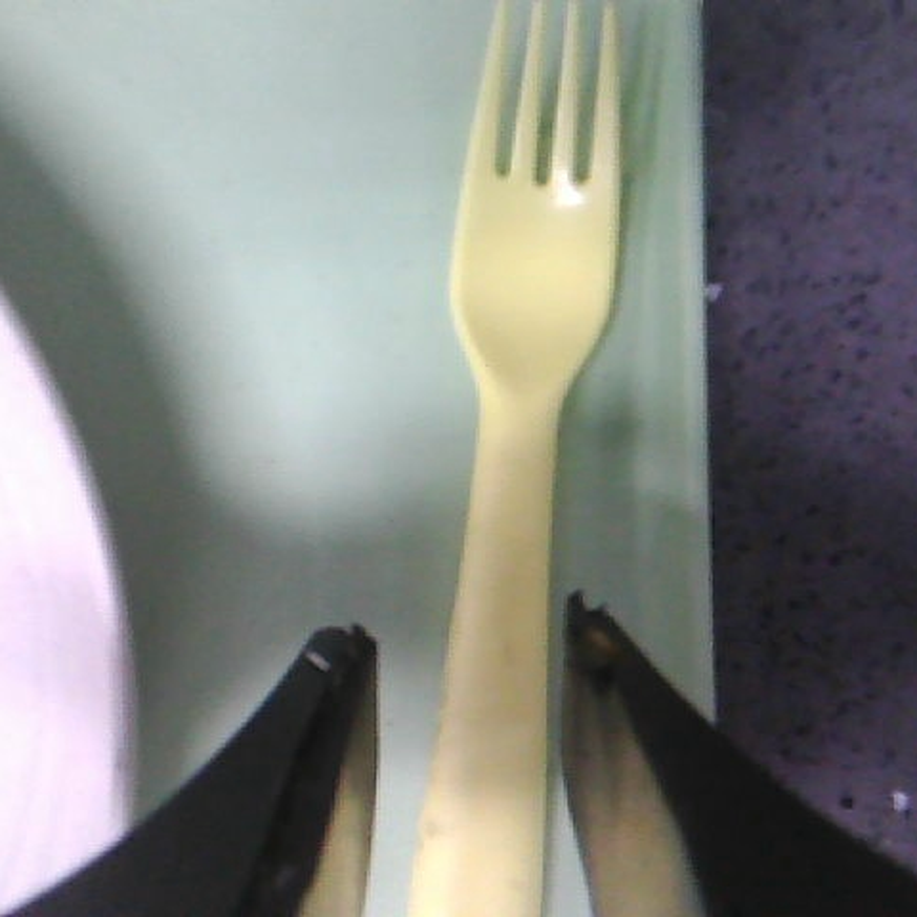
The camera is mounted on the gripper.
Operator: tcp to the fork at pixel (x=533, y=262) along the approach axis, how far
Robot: 49 millimeters.
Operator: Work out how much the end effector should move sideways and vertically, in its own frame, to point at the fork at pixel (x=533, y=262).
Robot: 10 millimeters right / 45 millimeters up.
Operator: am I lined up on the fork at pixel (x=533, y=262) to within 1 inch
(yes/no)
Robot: No.
